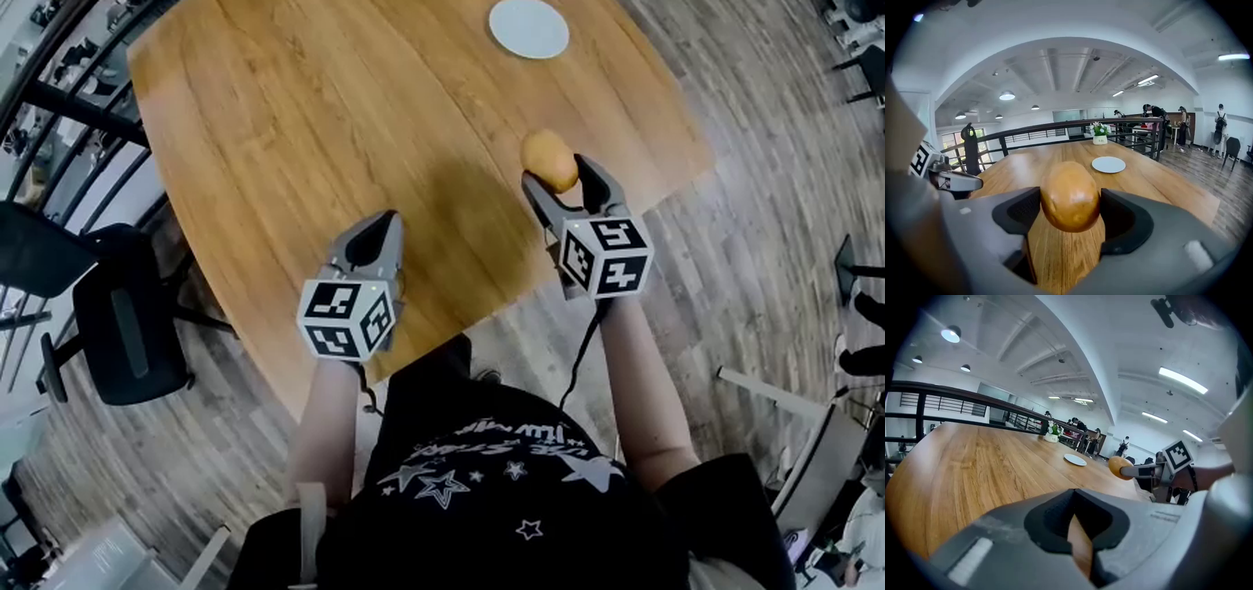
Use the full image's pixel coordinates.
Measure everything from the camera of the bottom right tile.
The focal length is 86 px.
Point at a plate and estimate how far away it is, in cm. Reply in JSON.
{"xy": [1075, 460], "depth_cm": 55.5}
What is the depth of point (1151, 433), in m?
3.764
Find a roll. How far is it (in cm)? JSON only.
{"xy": [1118, 467], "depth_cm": 22.7}
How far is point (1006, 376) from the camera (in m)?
3.851
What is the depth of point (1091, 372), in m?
1.385
